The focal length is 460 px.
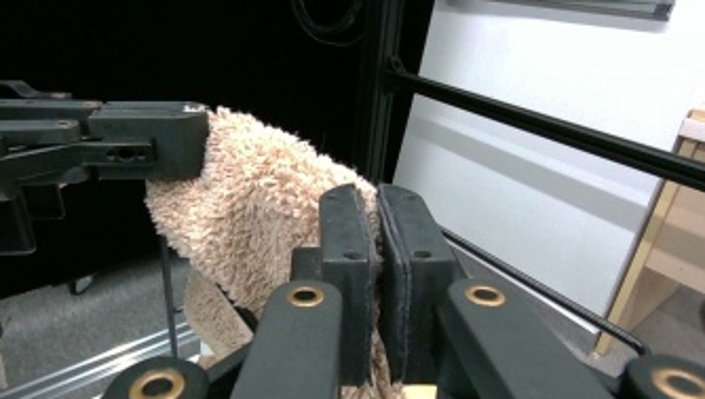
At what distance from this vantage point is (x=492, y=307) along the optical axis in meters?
0.069

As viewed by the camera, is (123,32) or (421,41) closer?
(123,32)

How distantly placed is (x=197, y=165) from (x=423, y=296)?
11.6cm

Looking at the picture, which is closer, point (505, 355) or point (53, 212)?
point (505, 355)

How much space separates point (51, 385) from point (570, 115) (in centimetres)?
152.7

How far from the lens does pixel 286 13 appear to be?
49.30 inches

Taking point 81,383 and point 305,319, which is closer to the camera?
point 305,319

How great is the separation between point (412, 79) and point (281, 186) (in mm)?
1181

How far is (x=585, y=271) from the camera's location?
1.331 metres

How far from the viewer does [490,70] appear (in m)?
1.370

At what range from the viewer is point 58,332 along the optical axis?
1286 millimetres

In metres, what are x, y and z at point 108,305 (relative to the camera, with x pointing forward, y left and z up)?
(1.407, 0.771, -0.334)

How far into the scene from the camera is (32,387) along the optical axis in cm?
113.3

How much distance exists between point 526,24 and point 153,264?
1.416 metres

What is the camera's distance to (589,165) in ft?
4.080

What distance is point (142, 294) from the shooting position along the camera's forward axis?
1474 mm

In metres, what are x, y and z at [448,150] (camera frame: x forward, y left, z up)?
(1.588, -0.326, 0.167)

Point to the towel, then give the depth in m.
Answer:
(256,203), 0.149 m
